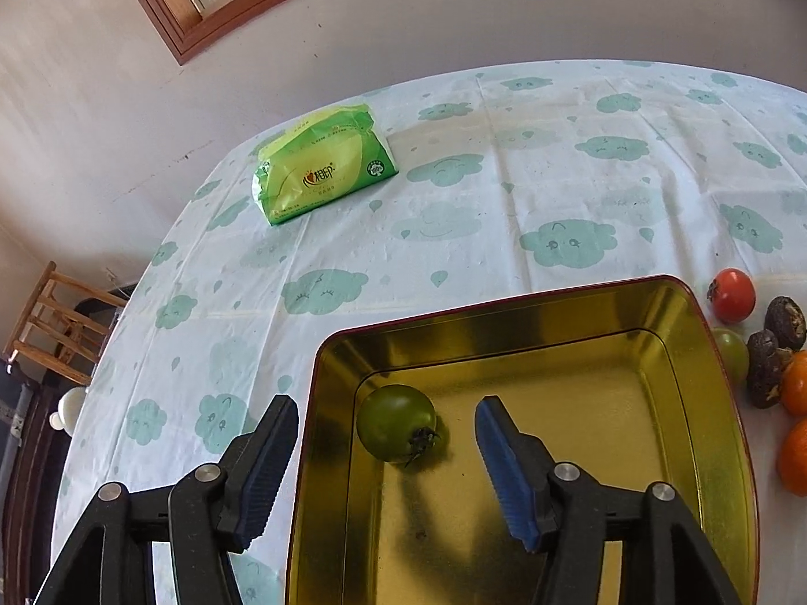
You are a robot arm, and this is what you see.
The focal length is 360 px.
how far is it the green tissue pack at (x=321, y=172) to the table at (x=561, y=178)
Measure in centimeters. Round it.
21 cm.

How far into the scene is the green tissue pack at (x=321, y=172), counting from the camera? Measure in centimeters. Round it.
30 cm.

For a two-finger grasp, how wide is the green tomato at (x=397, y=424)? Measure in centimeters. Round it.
4 cm.

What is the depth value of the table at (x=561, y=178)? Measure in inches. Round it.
9 in.

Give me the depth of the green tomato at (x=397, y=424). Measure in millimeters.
148 mm.

